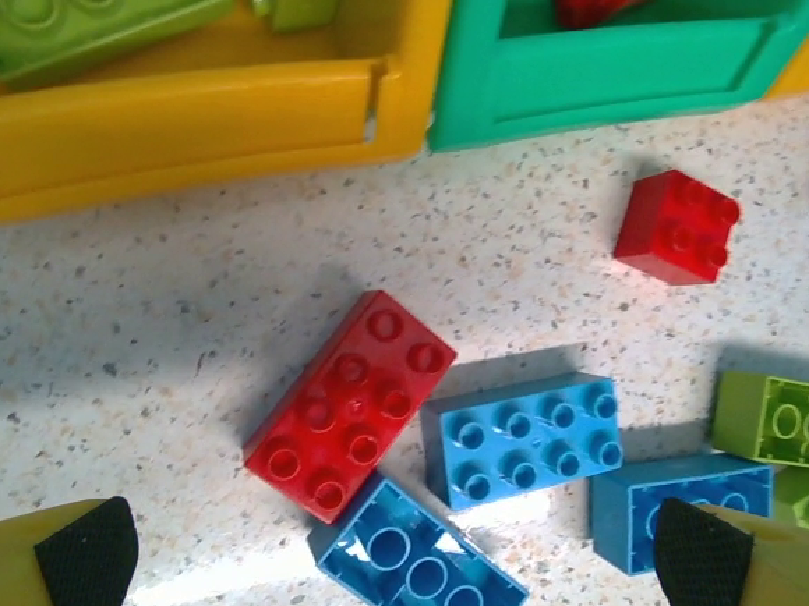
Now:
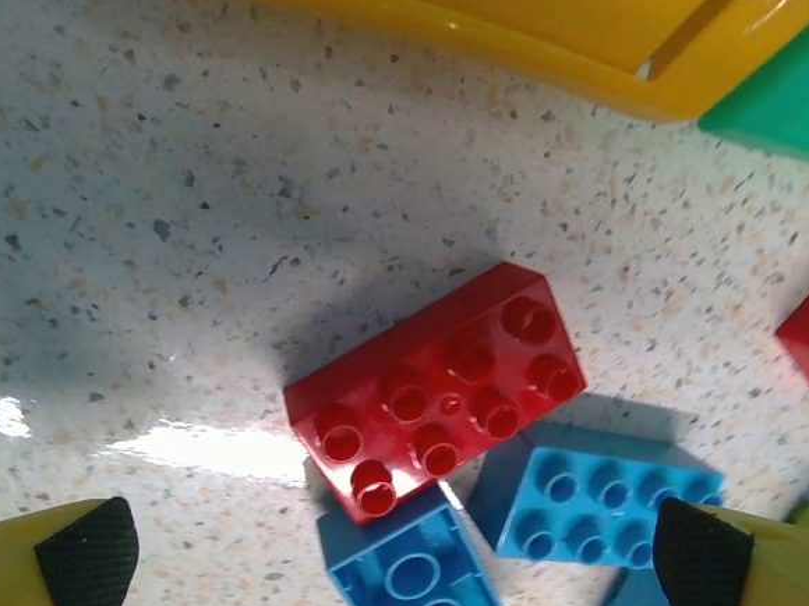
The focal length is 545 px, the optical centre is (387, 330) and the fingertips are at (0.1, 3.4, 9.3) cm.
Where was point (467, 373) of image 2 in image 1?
[356, 380]
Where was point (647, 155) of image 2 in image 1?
[436, 175]
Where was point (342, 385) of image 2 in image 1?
[272, 424]
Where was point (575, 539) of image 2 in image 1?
[509, 473]
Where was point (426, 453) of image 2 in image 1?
[350, 448]
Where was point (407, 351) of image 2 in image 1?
[308, 382]
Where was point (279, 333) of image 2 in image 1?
[222, 408]
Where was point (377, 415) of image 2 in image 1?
[303, 435]
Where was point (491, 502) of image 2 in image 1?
[436, 472]
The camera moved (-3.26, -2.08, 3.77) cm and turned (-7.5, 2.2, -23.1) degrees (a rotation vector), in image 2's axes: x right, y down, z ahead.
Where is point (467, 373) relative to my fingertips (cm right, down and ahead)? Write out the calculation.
Same point in image 1: (356, 380)
Lens distortion: small
With the camera's turn undone = (356, 380) rotated by (7.5, -2.2, 23.1) degrees = (333, 290)
Parallax in x = 333 - 467 = -134 px
Pixels from centre = 333 - 387 = -54 px
Depth = (focal length * move right - pixels from centre * move ahead) / parallax = (545 * (-3.26) - (-54) * 3.77) / (-134) = (-1776.7 - (-203.58)) / (-134) = -1573.12 / (-134) = 11.7 cm
Right of the camera = (x - centre x) * depth / focal length = (467 - 387) * 11.7 / 545 = 1.7 cm
Down from the camera = (y - centre y) * depth / focal length = (373 - 330) * 11.7 / 545 = 0.9 cm
From the fingertips = (right, down, depth) - fingertips = (1.7, 0.9, 11.7) - (0.1, 3.4, 9.3) = (1.6, -2.5, 2.4) cm
Between the fingers? no
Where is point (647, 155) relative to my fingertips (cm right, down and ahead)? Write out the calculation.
Same point in image 1: (436, 175)
Lens distortion: small
With the camera's turn undone = (436, 175) rotated by (7.5, -2.2, 23.1) degrees = (491, 127)
Parallax in x = 491 - 647 = -156 px
Pixels from centre = 491 - 387 = 104 px
Depth = (focal length * move right - pixels from centre * move ahead) / parallax = (545 * (-3.26) - 104 * 3.77) / (-156) = (-1776.7 - 392.08) / (-156) = -2168.78 / (-156) = 13.9 cm
Right of the camera = (x - centre x) * depth / focal length = (647 - 387) * 13.9 / 545 = 6.6 cm
Down from the camera = (y - centre y) * depth / focal length = (155 - 330) * 13.9 / 545 = -4.5 cm
From the fingertips = (right, down, depth) - fingertips = (6.6, -4.5, 13.9) - (0.1, 3.4, 9.3) = (6.5, -7.9, 4.6) cm
Between the fingers? no
